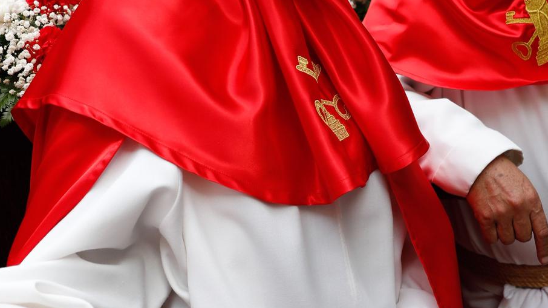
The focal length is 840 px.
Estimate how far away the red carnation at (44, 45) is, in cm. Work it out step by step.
Edge pixels: (59, 26), (34, 67)
Physical size ≈ 10.3 cm
Size in the image = √((59 - 34)² + (67 - 26)²) = 48 px
Depth = focal length × physical size / size in the image = 840 × 10.3 / 48 = 180.2 cm
